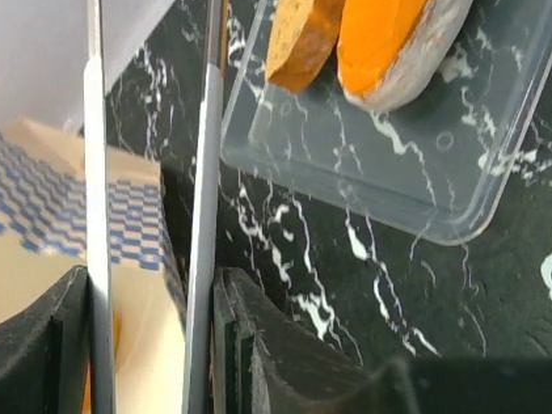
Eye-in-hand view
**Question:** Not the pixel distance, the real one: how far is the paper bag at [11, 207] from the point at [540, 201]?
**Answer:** about 33.7 cm

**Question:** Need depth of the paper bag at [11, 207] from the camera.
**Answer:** about 39.1 cm

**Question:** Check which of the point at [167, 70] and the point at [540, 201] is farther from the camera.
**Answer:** the point at [167, 70]

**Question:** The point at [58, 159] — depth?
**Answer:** about 50.2 cm

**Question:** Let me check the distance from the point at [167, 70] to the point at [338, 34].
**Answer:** about 27.7 cm

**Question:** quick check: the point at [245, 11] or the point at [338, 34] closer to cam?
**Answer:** the point at [338, 34]

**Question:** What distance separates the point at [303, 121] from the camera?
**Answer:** about 45.2 cm

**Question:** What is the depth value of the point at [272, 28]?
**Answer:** about 45.1 cm

